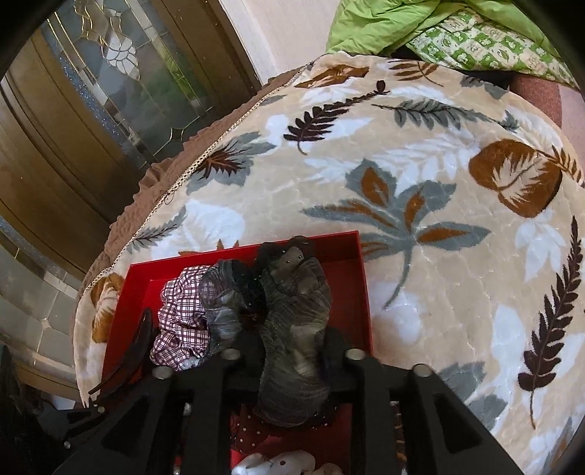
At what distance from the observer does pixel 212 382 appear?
0.211 feet

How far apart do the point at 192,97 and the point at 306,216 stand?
72.9cm

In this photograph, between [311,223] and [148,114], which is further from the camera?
[148,114]

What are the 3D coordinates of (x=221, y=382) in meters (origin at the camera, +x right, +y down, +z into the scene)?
(-0.023, 0.044, 0.065)

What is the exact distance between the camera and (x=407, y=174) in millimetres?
200

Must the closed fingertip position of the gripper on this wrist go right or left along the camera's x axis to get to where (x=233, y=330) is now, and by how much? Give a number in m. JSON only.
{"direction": "left", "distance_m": 0.028}

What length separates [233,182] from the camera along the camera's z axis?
273 millimetres

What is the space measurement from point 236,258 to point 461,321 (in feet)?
0.591

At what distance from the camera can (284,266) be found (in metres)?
0.110

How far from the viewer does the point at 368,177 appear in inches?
8.35

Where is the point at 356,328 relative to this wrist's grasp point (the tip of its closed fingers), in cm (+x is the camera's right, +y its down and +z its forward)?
(4.5, 1.5, 1.4)

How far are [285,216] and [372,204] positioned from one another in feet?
0.273

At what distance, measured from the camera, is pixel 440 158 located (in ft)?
0.631

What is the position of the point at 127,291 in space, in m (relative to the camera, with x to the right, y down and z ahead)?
(-0.175, 0.041, 0.195)

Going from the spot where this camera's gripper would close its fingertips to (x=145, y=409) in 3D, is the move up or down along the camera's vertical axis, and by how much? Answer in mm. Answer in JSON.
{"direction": "down", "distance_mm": 18}

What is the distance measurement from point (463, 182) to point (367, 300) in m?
0.178

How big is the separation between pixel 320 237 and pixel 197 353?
0.120m

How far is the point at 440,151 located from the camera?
7.69 inches

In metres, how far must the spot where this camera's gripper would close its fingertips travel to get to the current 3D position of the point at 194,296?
0.073

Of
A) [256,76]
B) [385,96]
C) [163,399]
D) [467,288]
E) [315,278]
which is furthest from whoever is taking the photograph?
[256,76]

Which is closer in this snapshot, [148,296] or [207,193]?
[148,296]

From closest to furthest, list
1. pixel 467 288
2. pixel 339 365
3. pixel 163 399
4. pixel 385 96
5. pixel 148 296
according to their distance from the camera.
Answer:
1. pixel 163 399
2. pixel 339 365
3. pixel 467 288
4. pixel 148 296
5. pixel 385 96

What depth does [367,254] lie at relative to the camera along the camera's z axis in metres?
0.171

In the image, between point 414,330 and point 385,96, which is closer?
point 414,330

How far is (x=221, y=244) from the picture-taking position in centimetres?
22.5

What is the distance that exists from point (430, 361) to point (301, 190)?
0.195 m

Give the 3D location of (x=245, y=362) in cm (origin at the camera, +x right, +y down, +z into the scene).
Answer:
(-1.7, 4.4, 8.2)
